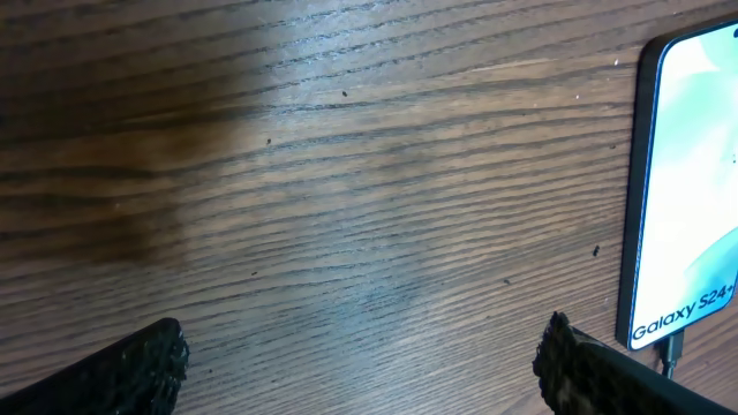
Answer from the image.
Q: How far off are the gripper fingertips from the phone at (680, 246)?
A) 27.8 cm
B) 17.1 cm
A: B
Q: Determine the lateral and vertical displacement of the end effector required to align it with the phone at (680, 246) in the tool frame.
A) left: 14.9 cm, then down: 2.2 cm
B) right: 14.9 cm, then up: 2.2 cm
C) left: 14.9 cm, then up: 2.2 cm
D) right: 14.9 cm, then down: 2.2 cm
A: D
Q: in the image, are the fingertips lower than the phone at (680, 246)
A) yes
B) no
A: A
